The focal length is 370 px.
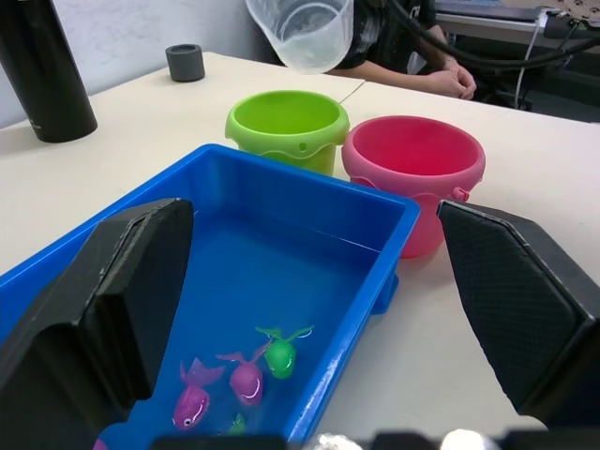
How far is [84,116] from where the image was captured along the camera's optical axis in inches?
21.46

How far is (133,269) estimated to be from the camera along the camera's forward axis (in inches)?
2.46

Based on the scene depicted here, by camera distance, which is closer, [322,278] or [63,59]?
[322,278]

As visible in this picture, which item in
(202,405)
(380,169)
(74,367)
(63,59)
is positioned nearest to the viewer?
(74,367)

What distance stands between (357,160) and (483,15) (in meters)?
0.98

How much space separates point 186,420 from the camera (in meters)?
0.21

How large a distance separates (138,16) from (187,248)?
2.756 feet

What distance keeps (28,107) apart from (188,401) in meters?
0.49

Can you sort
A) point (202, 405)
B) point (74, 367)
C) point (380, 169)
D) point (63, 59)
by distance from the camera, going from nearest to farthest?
point (74, 367) < point (202, 405) < point (380, 169) < point (63, 59)

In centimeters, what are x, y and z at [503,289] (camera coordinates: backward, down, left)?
(-7.1, 1.3, -4.0)

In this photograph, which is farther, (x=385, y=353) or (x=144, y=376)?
(x=385, y=353)

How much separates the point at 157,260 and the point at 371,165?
0.24 m

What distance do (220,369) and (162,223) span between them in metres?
0.19

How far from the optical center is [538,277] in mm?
63

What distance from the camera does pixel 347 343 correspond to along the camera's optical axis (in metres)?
0.19

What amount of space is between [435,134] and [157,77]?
2.055 feet

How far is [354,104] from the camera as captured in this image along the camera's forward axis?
0.65 m

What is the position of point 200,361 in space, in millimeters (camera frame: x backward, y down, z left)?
(-242, 92, 65)

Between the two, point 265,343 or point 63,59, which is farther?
point 63,59

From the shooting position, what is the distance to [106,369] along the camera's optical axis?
0.06m

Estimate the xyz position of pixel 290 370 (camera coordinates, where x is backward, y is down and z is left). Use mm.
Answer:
(-232, 94, 6)

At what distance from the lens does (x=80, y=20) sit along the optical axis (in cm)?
66.3

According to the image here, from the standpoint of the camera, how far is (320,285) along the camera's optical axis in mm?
299
